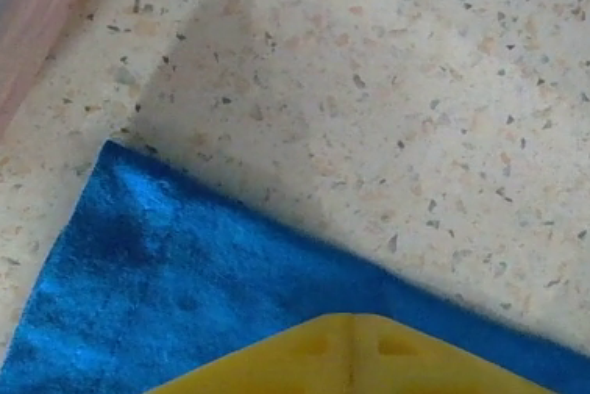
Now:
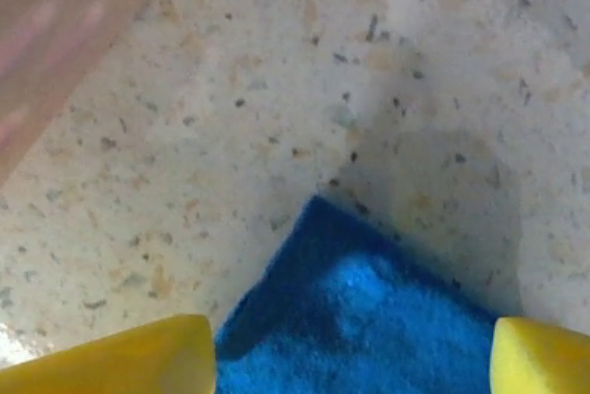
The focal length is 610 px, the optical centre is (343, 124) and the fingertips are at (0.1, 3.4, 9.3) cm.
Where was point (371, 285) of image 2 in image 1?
[162, 205]
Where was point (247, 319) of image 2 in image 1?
[64, 251]
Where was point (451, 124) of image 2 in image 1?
[214, 73]
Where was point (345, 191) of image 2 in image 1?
[135, 136]
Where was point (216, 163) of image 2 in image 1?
[20, 125]
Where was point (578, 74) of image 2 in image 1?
[310, 24]
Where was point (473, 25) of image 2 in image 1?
out of view
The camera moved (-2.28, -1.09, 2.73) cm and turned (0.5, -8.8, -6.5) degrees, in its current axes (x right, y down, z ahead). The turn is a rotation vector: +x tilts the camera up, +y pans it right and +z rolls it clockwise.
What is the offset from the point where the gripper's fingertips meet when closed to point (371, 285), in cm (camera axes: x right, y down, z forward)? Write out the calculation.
Match in image 1: (162, 205)
Lens distortion: small
Without the rotation = (162, 205) rotated by (-0.5, 8.8, 6.5) degrees = (252, 192)
Shift in x = 252 - 371 = -119 px
Pixels from centre = 252 - 343 = -91 px
Depth = (focal length * move right - pixels from centre * move ahead) / shift = (610 * (-2.28) - (-91) * 2.73) / (-119) = (-1390.8 - (-248.43)) / (-119) = -1142.37 / (-119) = 9.6 cm
Right of the camera = (x - centre x) * depth / focal length = (371 - 343) * 9.6 / 610 = 0.4 cm
Down from the camera = (y - centre y) * depth / focal length = (285 - 124) * 9.6 / 610 = 2.5 cm
From the fingertips = (right, down, depth) - fingertips = (0.4, 2.5, 9.6) - (0.1, 3.4, 9.3) = (0.3, -0.9, 0.3) cm
Between the fingers? maybe
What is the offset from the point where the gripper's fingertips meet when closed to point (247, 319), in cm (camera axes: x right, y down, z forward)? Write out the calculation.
Match in image 1: (64, 251)
Lens distortion: small
Without the rotation = (64, 251) rotated by (-0.5, 8.8, 6.5) degrees = (158, 224)
Shift in y = 224 - 319 = -95 px
Pixels from centre = 224 - 124 = 100 px
Depth = (focal length * move down - pixels from centre * move ahead) / shift = (610 * (-1.09) - 100 * 2.73) / (-95) = (-664.9 - 273) / (-95) = -937.9 / (-95) = 9.9 cm
Right of the camera = (x - centre x) * depth / focal length = (247 - 343) * 9.9 / 610 = -1.6 cm
Down from the camera = (y - centre y) * depth / focal length = (319 - 124) * 9.9 / 610 = 3.2 cm
From the fingertips = (right, down, depth) - fingertips = (-1.6, 3.2, 9.9) - (0.1, 3.4, 9.3) = (-1.7, -0.2, 0.6) cm
Between the fingers? maybe
